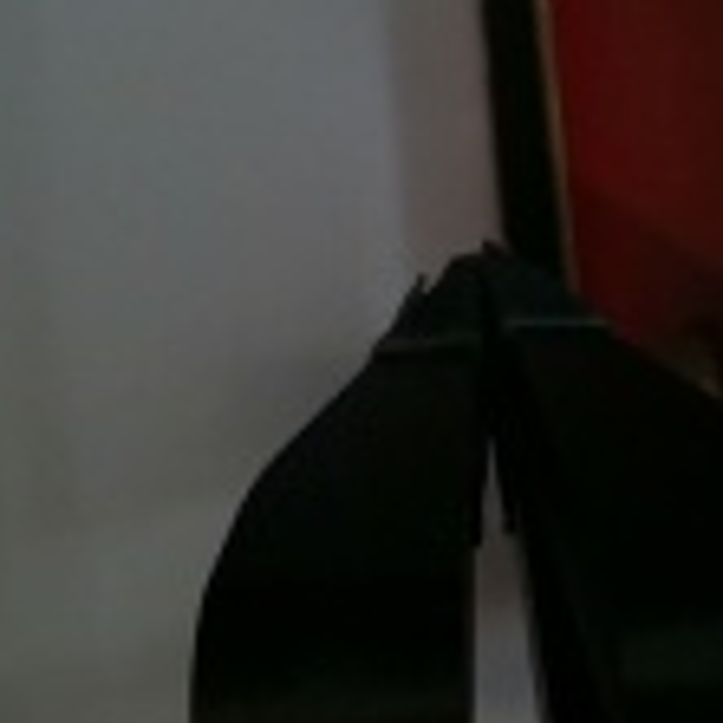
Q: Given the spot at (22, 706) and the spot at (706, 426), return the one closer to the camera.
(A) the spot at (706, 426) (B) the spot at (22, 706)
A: (A) the spot at (706, 426)
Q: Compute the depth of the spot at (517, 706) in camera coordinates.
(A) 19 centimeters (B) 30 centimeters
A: (A) 19 centimeters
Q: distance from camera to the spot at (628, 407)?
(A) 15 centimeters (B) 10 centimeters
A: (B) 10 centimeters
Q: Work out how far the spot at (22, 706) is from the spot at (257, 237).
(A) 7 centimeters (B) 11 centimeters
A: (A) 7 centimeters
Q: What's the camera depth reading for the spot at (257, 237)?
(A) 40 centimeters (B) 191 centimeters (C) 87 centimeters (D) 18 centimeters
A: (D) 18 centimeters
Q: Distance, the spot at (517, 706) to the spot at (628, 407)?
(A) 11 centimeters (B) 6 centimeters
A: (A) 11 centimeters
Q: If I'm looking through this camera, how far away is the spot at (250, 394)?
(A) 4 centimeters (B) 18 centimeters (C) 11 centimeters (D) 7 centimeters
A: (B) 18 centimeters
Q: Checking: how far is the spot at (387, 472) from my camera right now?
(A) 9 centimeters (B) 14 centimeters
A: (A) 9 centimeters
